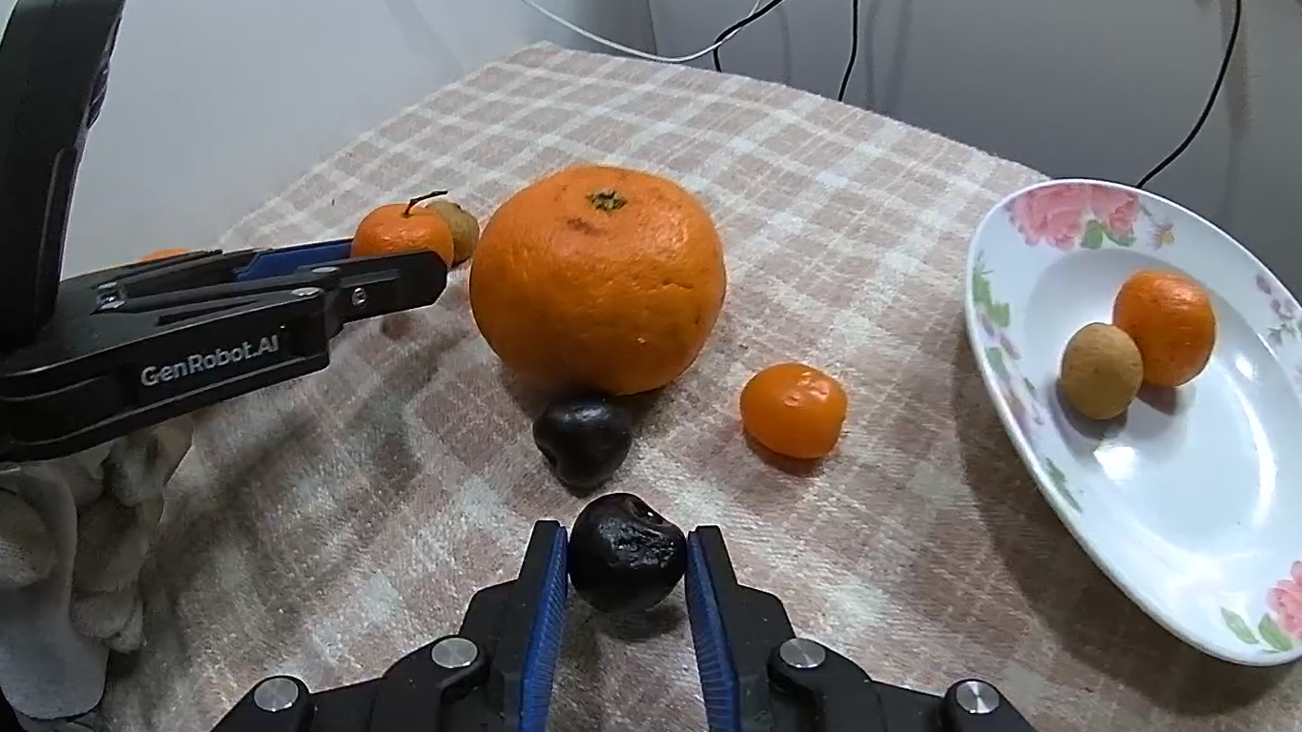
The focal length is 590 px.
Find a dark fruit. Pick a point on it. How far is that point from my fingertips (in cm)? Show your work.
Where the fingertips would meet: pixel (625, 555), depth ≈ 12.9 cm
Dark fruit: pixel (624, 562), depth ≈ 11.8 cm
Ahead = object depth − fingertip depth = 11.8 − 12.9 = -1.1 cm
Right of the fingertips ≈ 0.0 cm
Down from the fingertips ≈ -0.2 cm
Total distance = √(ahead² + right² + down²) = √((-1.1)² + 0.0² + (-0.2)²) = 1.1 cm
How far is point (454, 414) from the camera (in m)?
0.182
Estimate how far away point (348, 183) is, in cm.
31.7
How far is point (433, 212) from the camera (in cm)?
19.6
